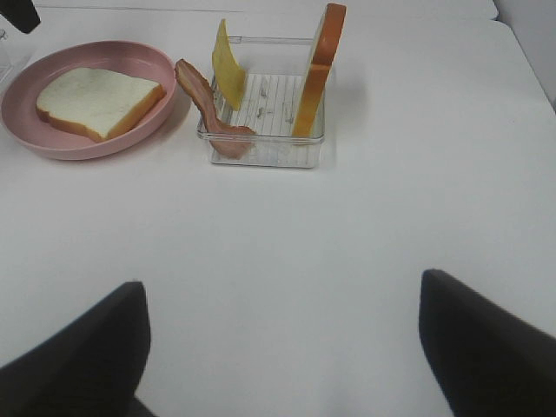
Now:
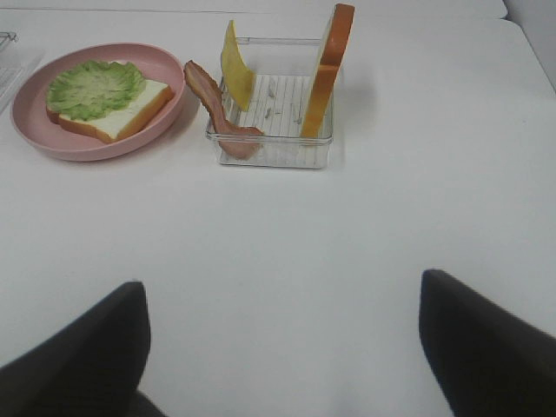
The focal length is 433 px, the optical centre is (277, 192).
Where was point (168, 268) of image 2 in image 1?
[159, 268]
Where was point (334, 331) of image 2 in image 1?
[326, 330]
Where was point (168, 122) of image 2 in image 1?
[160, 120]
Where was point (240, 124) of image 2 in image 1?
[231, 123]
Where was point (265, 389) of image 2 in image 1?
[256, 388]
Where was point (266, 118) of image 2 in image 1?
[258, 117]
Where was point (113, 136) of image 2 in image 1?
[103, 135]
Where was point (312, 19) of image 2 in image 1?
[304, 19]
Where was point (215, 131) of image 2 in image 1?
[207, 130]
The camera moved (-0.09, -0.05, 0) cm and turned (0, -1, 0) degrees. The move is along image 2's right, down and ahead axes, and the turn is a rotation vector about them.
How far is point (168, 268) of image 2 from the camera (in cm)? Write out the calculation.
In image 1: (159, 268)
Lens distortion: small
Corrected for the turn = (159, 268) rotated by (0, 1, 0) degrees = (167, 268)
Disparity in x = 167 - 168 = -1 px, too small to triangulate
Depth ~ 40.1 cm
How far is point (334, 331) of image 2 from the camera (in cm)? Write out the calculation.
In image 1: (326, 330)
Lens distortion: small
Corrected for the turn = (326, 330) rotated by (0, 1, 0) degrees = (334, 330)
Disparity in y = 330 - 331 = -1 px, too small to triangulate
Depth ~ 35.8 cm
